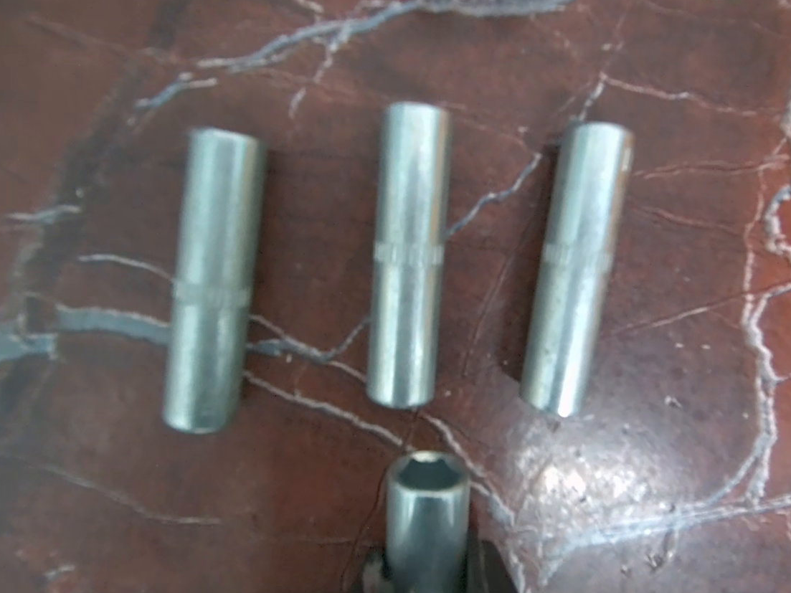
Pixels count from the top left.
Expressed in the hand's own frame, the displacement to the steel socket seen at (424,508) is 1 millimeter left, 20 millimeters up and 5 millimeters back.
